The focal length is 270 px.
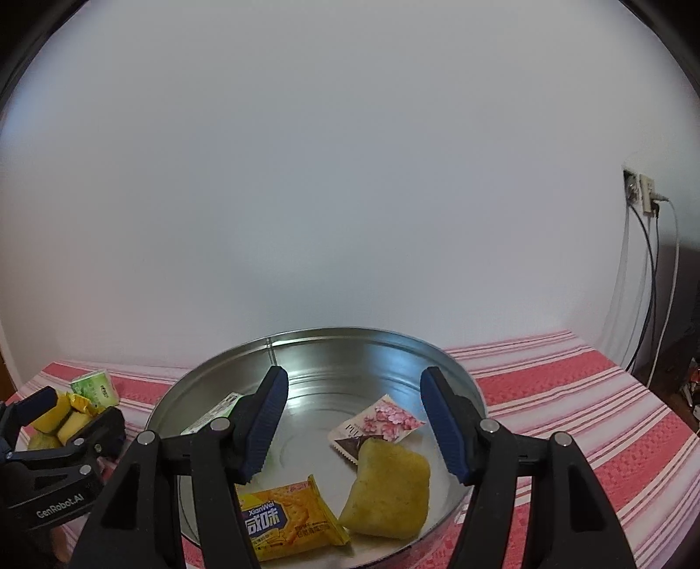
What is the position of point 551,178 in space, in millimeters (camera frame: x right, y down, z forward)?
(288, -187, 276)

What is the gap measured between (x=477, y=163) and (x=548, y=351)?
0.280 meters

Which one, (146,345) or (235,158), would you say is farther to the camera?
(146,345)

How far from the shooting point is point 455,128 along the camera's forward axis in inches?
10.37

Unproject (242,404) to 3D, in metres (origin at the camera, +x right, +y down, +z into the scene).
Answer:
(-0.039, 0.034, 0.085)

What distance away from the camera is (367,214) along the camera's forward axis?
0.310m

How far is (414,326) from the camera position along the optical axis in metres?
0.359

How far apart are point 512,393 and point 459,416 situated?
238 millimetres

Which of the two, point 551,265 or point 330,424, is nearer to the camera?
point 330,424

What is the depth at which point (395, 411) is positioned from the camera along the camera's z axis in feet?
0.750

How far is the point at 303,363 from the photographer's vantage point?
0.285m

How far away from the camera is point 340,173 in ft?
0.962

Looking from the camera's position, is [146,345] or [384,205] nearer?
[384,205]

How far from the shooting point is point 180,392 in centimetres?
21.5

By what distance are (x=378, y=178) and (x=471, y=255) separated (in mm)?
155

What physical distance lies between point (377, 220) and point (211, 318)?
0.273 metres

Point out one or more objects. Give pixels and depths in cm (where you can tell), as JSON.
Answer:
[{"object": "round metal tin", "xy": [394, 350], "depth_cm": 26.2}, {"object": "pink flower sachet", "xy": [385, 420], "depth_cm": 22.2}, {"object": "yellow sponge", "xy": [387, 493]}, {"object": "yellow cracker packet", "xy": [286, 520]}]

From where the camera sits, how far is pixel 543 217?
0.980 feet
